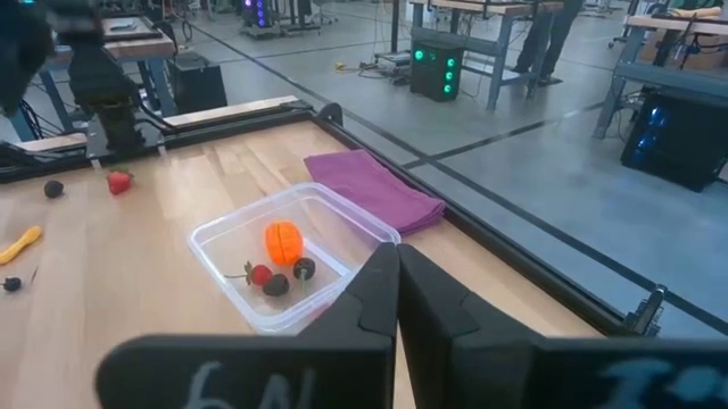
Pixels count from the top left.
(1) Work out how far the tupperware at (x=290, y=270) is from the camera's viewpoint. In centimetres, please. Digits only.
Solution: 42.1
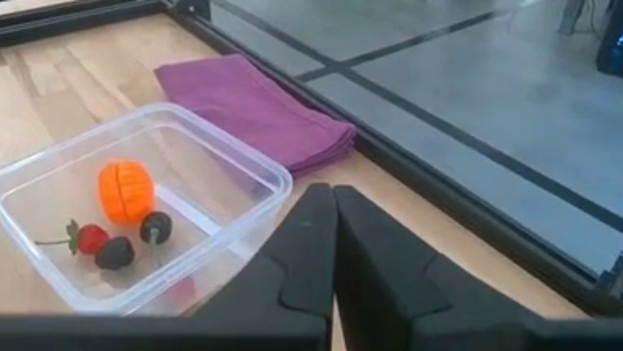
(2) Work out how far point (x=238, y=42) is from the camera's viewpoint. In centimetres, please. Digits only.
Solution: 67.4
